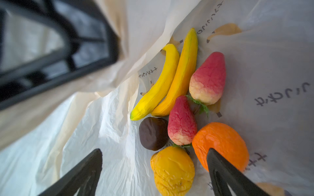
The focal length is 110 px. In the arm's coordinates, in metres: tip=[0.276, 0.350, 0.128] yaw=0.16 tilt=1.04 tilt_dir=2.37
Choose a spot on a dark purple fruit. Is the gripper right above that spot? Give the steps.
Dark purple fruit: pixel (153, 134)
Going straight down, the gripper lands at: (194, 149)
Error right in the picture: about -0.074 m
Error up in the picture: about 0.017 m
Picture right, in the arm's axes = (cos(yaw), sin(yaw)) = (cos(0.16), sin(0.16)) = (0.987, 0.159)
Picture up, in the arm's axes = (-sin(yaw), cos(yaw)) = (-0.159, 0.987)
Move = error right * picture right + error up * picture up = -0.074 * (0.987, 0.159) + 0.017 * (-0.159, 0.987) = (-0.076, 0.005) m
Target = tip + move = (0.276, 0.350) + (-0.076, 0.005) = (0.200, 0.355) m
Length of the move = sqrt((-0.076)^2 + 0.005^2) = 0.076 m
Lined up (within 0.02 m)? 0.076 >= 0.02, so no
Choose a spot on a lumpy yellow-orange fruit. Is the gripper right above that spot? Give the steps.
Lumpy yellow-orange fruit: pixel (172, 169)
Going straight down, the gripper lands at: (194, 149)
Error right in the picture: about -0.029 m
Error up in the picture: about -0.026 m
Picture right, in the arm's axes = (cos(yaw), sin(yaw)) = (cos(0.16), sin(0.16)) = (0.987, 0.159)
Picture up, in the arm's axes = (-sin(yaw), cos(yaw)) = (-0.159, 0.987)
Move = error right * picture right + error up * picture up = -0.029 * (0.987, 0.159) + (-0.026) * (-0.159, 0.987) = (-0.024, -0.030) m
Target = tip + move = (0.276, 0.350) + (-0.024, -0.030) = (0.252, 0.320) m
Length of the move = sqrt((-0.024)^2 + (-0.030)^2) = 0.038 m
Lined up (within 0.02 m)? 0.038 >= 0.02, so no
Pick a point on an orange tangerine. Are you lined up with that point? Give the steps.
Orange tangerine: pixel (220, 144)
Going straight down, the gripper lands at: (194, 149)
Error right in the picture: about 0.033 m
Error up in the picture: about 0.008 m
Picture right, in the arm's axes = (cos(yaw), sin(yaw)) = (cos(0.16), sin(0.16)) = (0.987, 0.159)
Picture up, in the arm's axes = (-sin(yaw), cos(yaw)) = (-0.159, 0.987)
Move = error right * picture right + error up * picture up = 0.033 * (0.987, 0.159) + 0.008 * (-0.159, 0.987) = (0.031, 0.013) m
Target = tip + move = (0.276, 0.350) + (0.031, 0.013) = (0.307, 0.363) m
Length of the move = sqrt(0.031^2 + 0.013^2) = 0.034 m
Lined up (within 0.02 m)? 0.034 >= 0.02, so no
